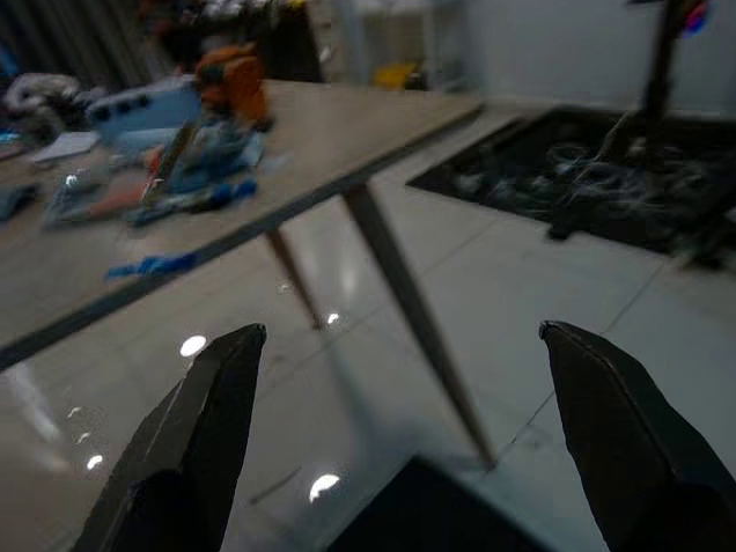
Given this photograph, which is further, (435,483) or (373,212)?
(435,483)

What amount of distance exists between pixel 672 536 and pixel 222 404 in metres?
0.072

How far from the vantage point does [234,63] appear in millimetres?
670

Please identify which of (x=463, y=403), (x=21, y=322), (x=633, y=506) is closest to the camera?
(x=633, y=506)

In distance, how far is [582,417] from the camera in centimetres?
9.2

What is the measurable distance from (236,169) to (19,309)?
243 millimetres

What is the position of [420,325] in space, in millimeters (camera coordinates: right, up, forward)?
(81, -76, 721)

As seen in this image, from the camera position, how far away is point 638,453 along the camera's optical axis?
73 mm

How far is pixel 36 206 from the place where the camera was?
0.574 metres

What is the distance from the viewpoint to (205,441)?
0.074 m

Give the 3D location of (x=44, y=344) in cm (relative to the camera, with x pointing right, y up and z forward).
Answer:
(-24.0, -5.1, 35.0)

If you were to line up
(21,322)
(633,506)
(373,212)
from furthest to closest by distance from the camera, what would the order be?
(373,212) > (21,322) > (633,506)

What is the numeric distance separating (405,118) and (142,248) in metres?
0.308

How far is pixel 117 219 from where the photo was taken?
19.04 inches

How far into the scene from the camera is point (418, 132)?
19.31 inches

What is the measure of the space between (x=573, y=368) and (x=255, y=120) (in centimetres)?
66.0

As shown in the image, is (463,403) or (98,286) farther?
(463,403)

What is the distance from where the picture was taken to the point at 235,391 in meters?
0.089

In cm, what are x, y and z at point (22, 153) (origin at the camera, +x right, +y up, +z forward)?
(-63.4, 22.5, 86.2)

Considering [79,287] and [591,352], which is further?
[79,287]

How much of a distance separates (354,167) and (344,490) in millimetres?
700

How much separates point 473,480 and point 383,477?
0.567 feet

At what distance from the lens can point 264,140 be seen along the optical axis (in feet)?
1.885
